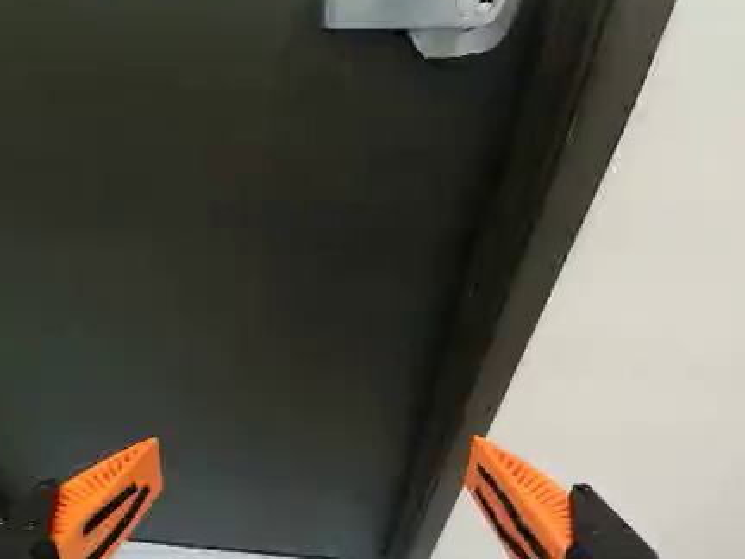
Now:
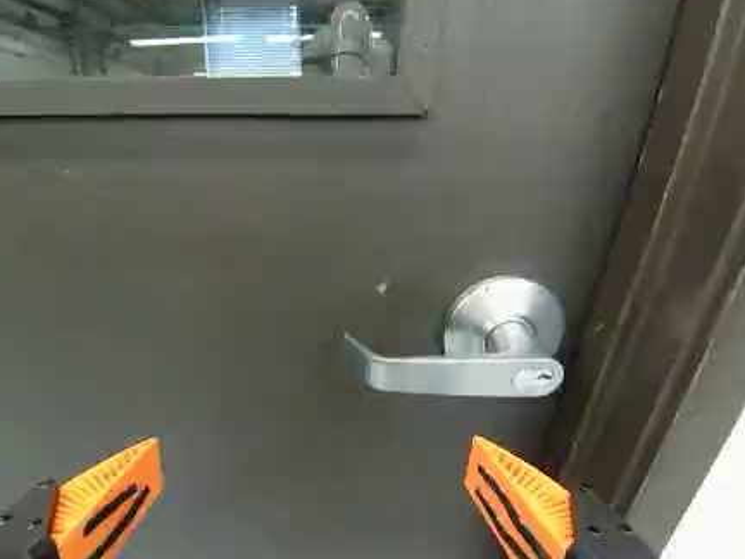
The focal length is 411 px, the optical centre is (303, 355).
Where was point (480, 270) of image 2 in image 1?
out of view
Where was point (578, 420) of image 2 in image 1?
[531, 92]
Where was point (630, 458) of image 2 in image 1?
[568, 104]
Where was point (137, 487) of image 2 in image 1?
on the gripper
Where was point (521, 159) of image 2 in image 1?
out of view
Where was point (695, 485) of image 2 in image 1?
[623, 121]
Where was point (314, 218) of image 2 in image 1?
out of view
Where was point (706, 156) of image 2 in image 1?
out of view
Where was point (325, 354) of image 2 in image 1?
[291, 21]
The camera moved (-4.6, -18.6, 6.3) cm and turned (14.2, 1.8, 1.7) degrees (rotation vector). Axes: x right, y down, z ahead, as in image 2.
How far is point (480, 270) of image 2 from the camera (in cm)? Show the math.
Match in image 1: out of view, so can't triangulate
Depth by eye ≈ 30.6 cm
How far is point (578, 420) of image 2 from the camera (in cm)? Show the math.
Match in image 1: (531, 92)
Lens distortion: small
Without the rotation = (531, 92) rotated by (-14.2, -1.8, -1.7) degrees = (484, 216)
Parallax in y = 216 - 420 = -204 px
Pixels from centre = 216 - 355 = -139 px
Depth = (focal length * move down - pixels from centre * move ahead) / parallax = (411 * (-18.6) - (-139) * 6.3) / (-204) = (-7644.6 - (-875.7)) / (-204) = -6768.9 / (-204) = 33.2 cm
